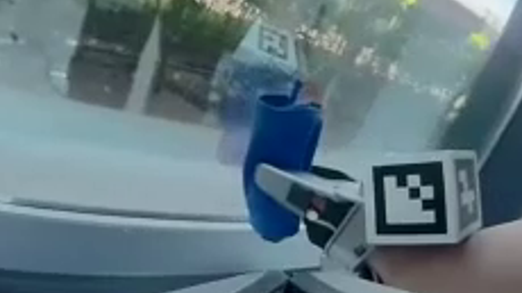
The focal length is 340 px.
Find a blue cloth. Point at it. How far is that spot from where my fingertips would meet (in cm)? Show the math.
Where the fingertips would meet: at (306, 263), depth ~ 11.0 cm
Blue cloth: at (284, 123), depth ~ 33.0 cm
Forward = object depth - fingertip depth = 33.0 - 11.0 = 22.0 cm
Right of the fingertips ~ -0.6 cm
Down from the fingertips ~ -3.6 cm
Straight-line distance = sqrt(forward**2 + right**2 + down**2) = sqrt(22.0**2 + (-0.6)**2 + (-3.6)**2) = 22.3 cm
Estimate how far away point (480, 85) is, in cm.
57.8
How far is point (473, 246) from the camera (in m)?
0.221
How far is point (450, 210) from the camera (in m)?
0.216
